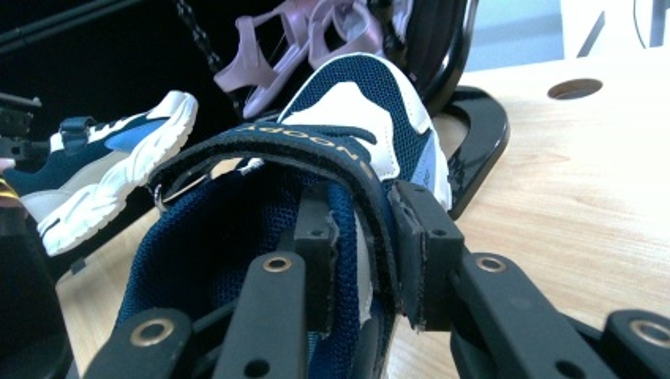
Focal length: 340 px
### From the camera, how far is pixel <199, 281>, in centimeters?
11.4

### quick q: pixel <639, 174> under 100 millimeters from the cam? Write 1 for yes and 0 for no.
0

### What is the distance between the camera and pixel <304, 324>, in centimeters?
5.6

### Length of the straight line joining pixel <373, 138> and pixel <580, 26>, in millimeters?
1987

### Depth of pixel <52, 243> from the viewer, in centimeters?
34.3

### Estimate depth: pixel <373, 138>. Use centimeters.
13.7

